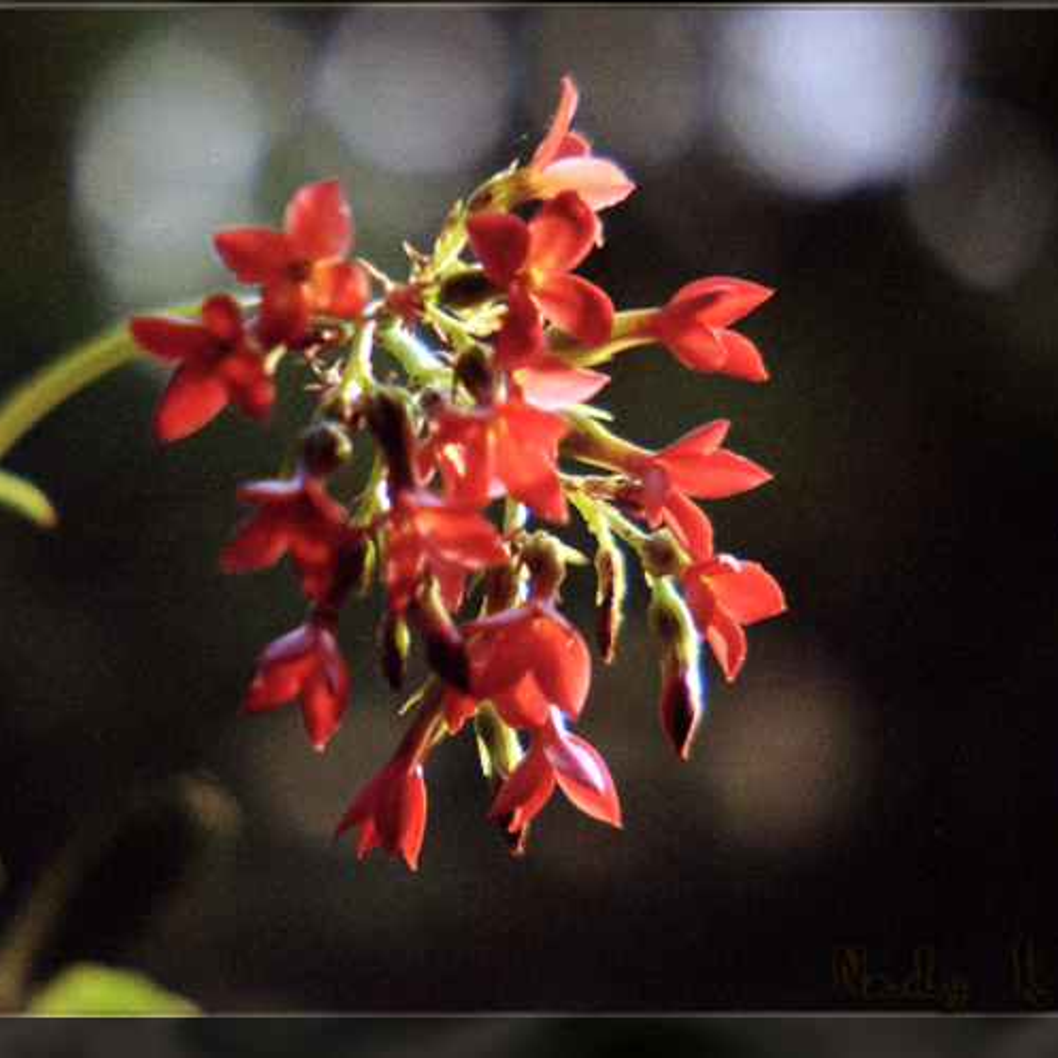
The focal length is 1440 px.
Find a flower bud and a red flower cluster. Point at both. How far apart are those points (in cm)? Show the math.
Flower bud: pixel (675, 665), depth ≈ 12.4 cm
Red flower cluster: pixel (471, 477), depth ≈ 11.3 cm
Gap in the image plane ≈ 2.5 cm
Depth gap = 12.4 − 11.3 = 1.1 cm
Total distance = √(gap in the image plane² + depth gap²) = √(2.5² + 1.1²) = 2.7 cm
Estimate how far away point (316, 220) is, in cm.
11.1
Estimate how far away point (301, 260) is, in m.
0.11
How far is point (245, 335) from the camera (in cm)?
11.5
